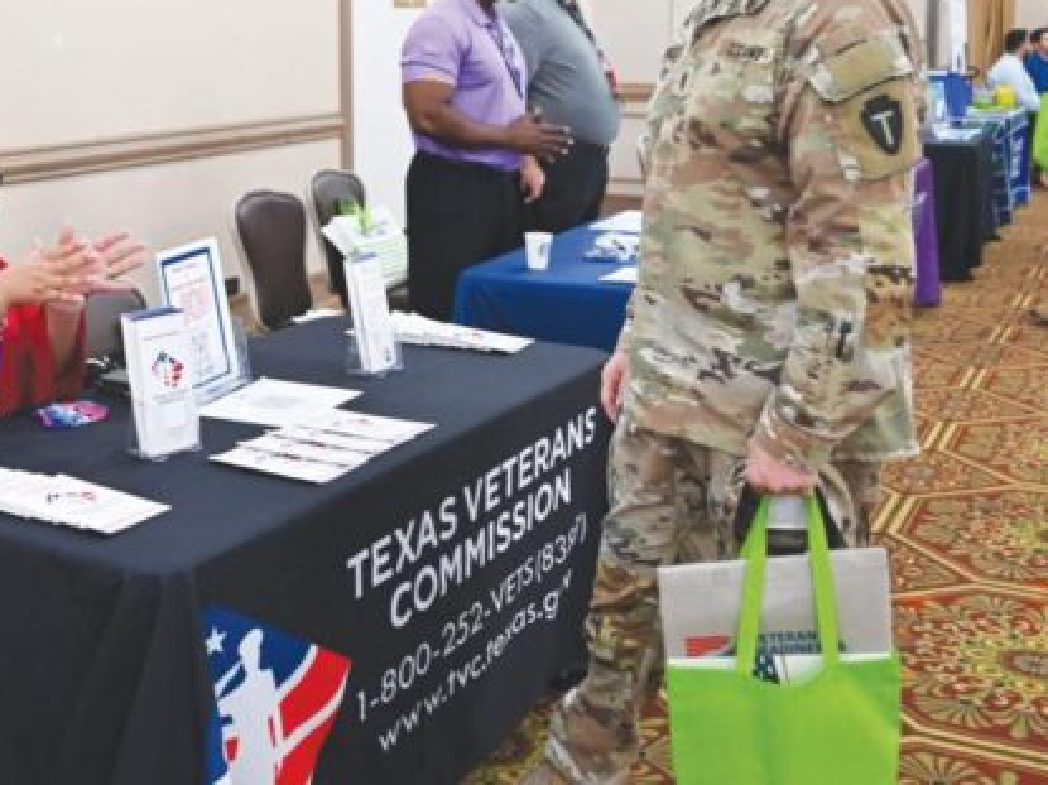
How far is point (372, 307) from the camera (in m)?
2.41
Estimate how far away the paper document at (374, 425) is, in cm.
210.5
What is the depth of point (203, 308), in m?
2.23
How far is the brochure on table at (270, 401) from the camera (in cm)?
224.0
